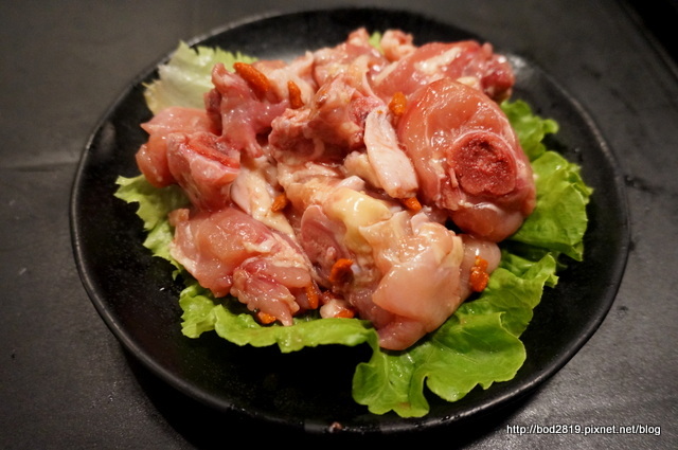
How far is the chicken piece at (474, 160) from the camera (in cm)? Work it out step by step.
Edges: (427, 84), (505, 238)
Physical size ≈ 7.1 cm
Size in pixels = √((505 − 427)² + (238 − 84)²) = 173 px
Focal length ≈ 530 px
Distance = focal length × physical size ÷ size in pixels = 530 × 7.1 ÷ 173 = 21.8 cm
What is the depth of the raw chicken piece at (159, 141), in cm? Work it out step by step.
Edges: (205, 110), (147, 180)
Physical size ≈ 4.0 cm
Size in pixels = √((205 − 147)² + (180 − 110)²) = 91 px
Distance = focal length × physical size ÷ size in pixels = 530 × 4.0 ÷ 91 = 23.3 cm
